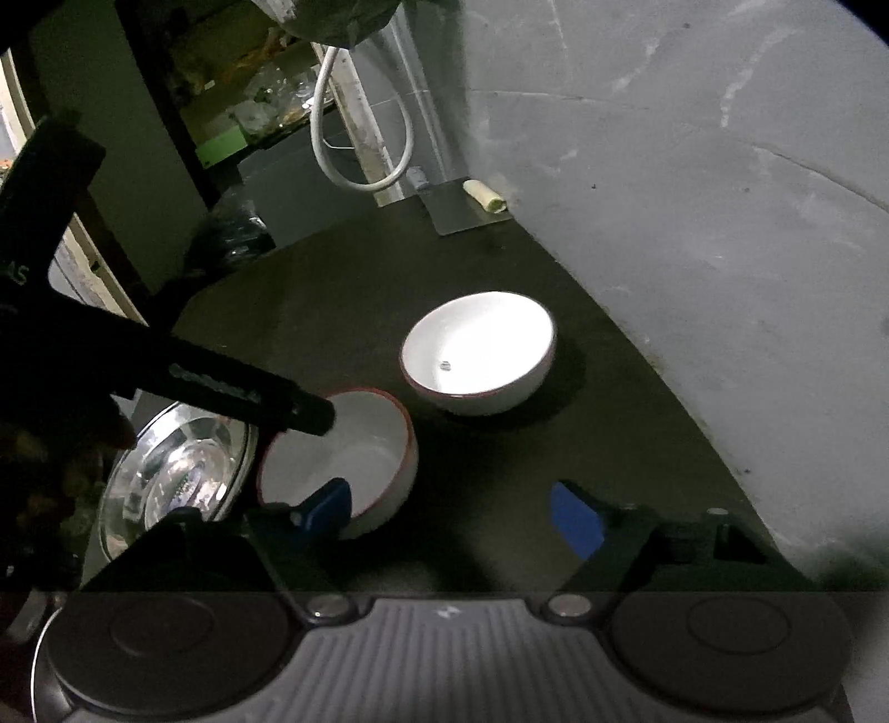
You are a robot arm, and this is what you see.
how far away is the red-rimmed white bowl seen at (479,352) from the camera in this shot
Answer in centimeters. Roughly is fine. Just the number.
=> 24
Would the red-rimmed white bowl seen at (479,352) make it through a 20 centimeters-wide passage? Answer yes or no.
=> Yes
